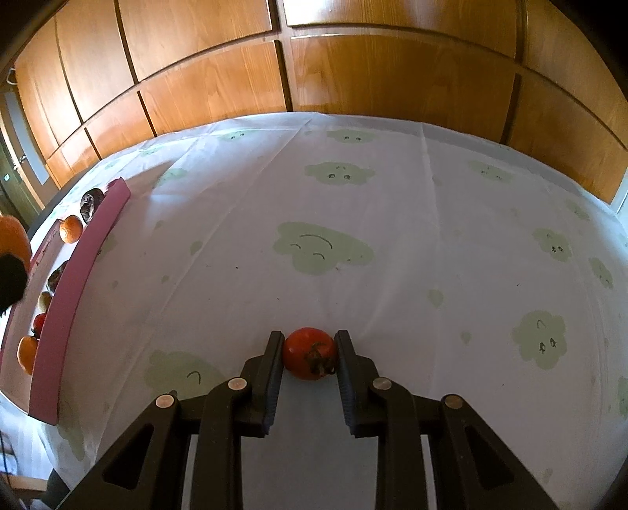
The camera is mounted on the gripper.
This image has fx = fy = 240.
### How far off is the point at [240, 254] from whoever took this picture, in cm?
It's 16.5 cm away.

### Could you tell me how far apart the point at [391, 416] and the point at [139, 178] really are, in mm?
Looks like 400 mm.

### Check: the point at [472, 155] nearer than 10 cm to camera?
No

